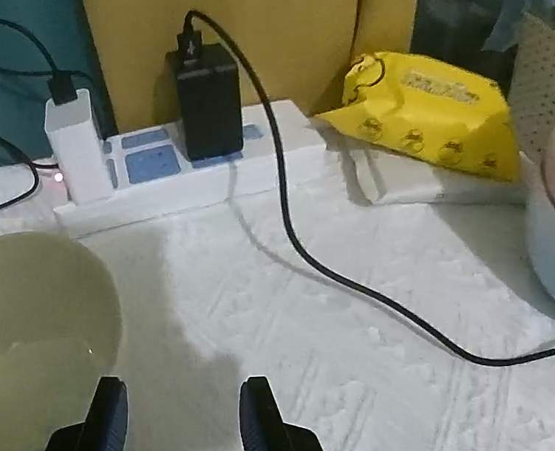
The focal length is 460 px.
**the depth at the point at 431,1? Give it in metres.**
The point at 431,1 sits 0.575 meters from the camera.

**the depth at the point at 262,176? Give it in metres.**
The point at 262,176 sits 0.300 meters from the camera.

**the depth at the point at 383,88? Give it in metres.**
The point at 383,88 sits 0.291 meters from the camera.

